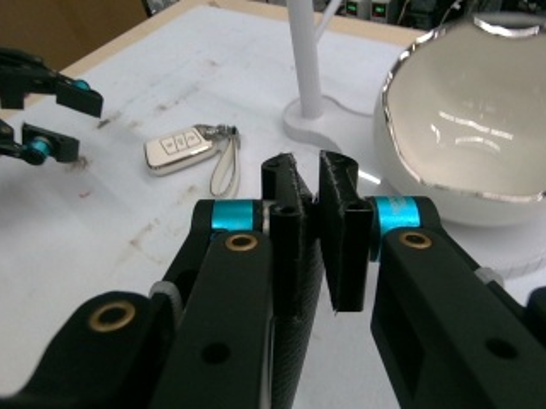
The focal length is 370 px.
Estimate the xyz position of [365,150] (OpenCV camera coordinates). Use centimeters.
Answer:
(7.9, -4.6, 31.4)

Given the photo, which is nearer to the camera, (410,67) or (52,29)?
(410,67)

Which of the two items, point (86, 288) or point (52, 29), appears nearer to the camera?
point (86, 288)

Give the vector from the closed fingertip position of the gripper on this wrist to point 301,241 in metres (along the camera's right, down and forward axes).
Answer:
(-0.003, 0.003, -0.022)

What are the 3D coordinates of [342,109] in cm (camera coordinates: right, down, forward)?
(6.7, -9.1, 35.6)

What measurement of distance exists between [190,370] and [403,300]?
40 millimetres

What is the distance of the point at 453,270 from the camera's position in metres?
0.066

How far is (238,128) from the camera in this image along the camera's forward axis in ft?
1.272

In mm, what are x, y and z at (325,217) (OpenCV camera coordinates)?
(15, 4, 105)

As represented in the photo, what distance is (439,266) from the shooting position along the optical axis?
0.067 meters

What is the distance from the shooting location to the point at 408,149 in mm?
250

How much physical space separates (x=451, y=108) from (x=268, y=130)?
174 mm

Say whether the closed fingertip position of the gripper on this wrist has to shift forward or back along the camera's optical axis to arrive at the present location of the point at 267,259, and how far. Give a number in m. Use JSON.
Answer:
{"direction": "back", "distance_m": 0.042}

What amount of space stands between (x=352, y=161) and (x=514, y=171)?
185mm

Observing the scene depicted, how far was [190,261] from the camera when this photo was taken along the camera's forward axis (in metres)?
0.081

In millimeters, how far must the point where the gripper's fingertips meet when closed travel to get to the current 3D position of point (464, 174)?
181

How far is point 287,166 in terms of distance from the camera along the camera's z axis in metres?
0.117

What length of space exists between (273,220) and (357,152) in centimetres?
24.5

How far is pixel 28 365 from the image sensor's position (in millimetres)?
258

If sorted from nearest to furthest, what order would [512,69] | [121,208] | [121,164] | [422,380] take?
[422,380] → [512,69] → [121,208] → [121,164]

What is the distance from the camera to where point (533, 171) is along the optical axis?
0.231 metres

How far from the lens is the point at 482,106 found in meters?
0.258

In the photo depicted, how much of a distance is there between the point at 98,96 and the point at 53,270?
0.512 ft

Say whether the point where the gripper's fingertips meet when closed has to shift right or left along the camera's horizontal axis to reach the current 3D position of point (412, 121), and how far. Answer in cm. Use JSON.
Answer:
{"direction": "right", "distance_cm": 8.6}

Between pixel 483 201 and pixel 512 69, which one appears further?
pixel 512 69

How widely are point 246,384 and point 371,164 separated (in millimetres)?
277

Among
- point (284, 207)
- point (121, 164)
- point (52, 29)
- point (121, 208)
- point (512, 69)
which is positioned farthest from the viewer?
point (52, 29)
